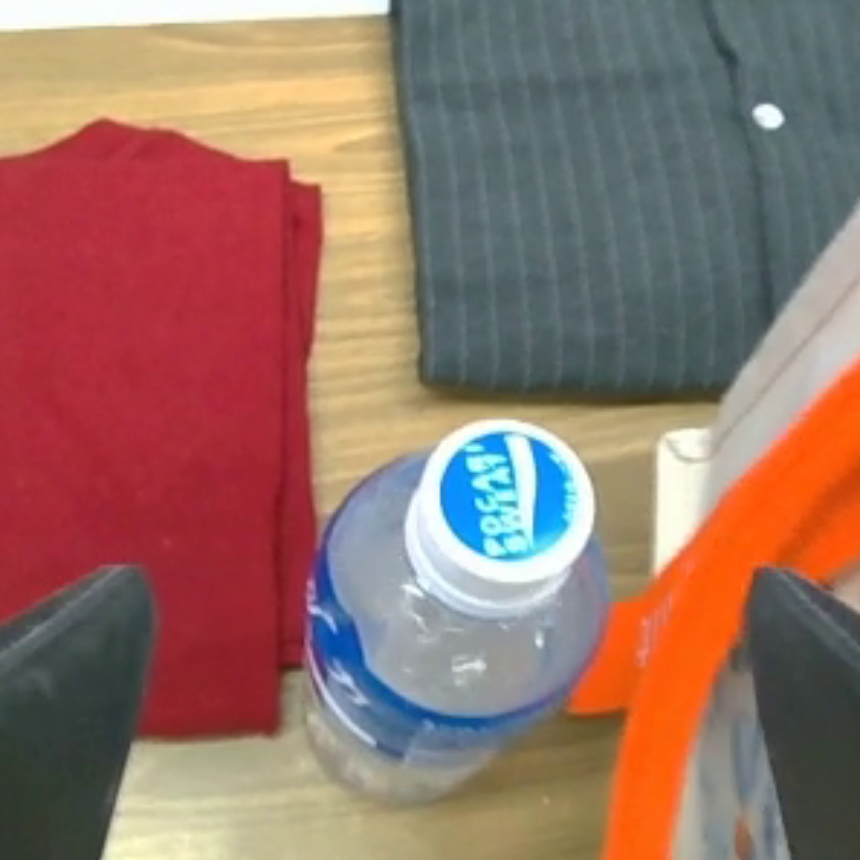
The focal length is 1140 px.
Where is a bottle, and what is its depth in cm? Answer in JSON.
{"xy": [458, 597], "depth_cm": 20.0}
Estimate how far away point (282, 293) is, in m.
0.417
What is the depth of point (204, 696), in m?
0.357
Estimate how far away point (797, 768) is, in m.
0.128
